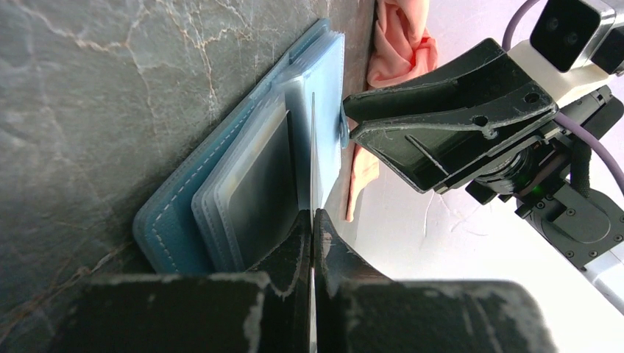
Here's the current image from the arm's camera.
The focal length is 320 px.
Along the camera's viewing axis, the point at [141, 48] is 0.067 metres out.
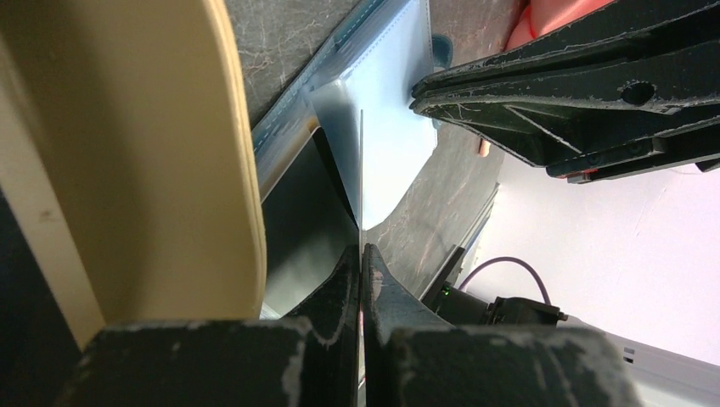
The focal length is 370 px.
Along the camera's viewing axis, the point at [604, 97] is 0.131 metres out.
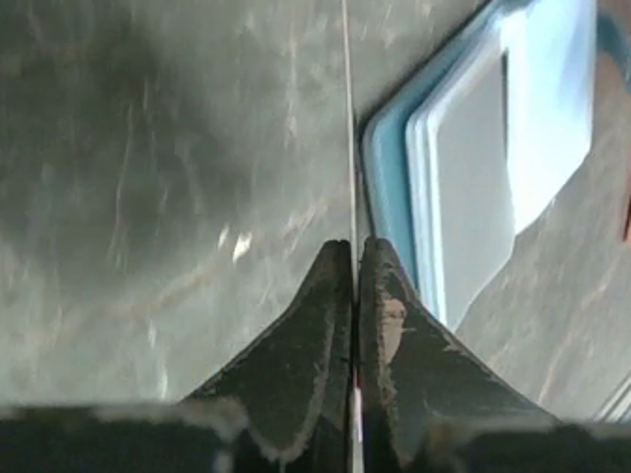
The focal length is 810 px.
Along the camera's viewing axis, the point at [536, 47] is 0.276 metres out.
